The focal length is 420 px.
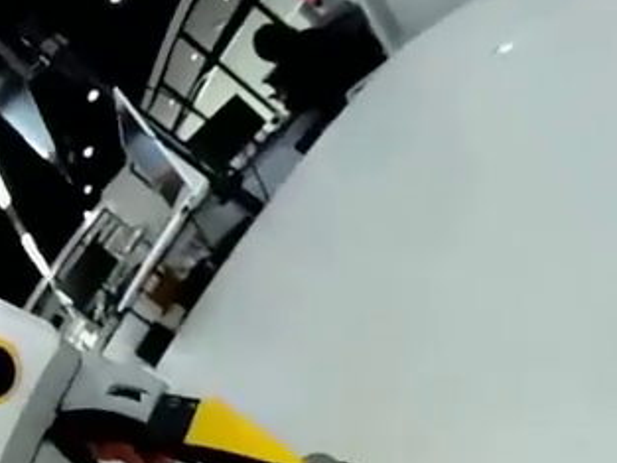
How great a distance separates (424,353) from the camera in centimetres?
15.9

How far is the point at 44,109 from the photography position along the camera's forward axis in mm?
557

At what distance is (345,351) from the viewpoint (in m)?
0.207

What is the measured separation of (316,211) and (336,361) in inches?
10.21

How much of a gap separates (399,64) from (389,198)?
65.7 cm

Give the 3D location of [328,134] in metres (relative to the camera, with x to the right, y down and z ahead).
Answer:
(0.036, -0.190, 0.802)

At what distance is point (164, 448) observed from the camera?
0.147 metres

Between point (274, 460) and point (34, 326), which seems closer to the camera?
point (274, 460)

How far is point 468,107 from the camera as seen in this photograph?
326 mm

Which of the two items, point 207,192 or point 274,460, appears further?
point 207,192

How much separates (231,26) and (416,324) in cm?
391.3

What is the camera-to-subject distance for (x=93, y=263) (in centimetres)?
328.6

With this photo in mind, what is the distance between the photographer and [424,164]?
0.307m

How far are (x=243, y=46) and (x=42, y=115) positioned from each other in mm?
3406

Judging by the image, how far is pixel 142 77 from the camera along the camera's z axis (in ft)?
13.035

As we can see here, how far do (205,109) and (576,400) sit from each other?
4.600 meters

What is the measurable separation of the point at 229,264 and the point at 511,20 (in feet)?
1.791

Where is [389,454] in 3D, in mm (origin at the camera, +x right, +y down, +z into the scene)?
(29, 80, 134)

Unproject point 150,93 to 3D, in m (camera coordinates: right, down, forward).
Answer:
(-1.780, -1.618, 4.330)

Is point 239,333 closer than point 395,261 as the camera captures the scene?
No

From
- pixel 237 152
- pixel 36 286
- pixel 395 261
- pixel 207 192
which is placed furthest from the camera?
pixel 36 286

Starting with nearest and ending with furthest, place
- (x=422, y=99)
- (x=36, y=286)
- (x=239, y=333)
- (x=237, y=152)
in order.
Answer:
(x=239, y=333) < (x=422, y=99) < (x=237, y=152) < (x=36, y=286)

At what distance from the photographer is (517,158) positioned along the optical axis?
0.210 m
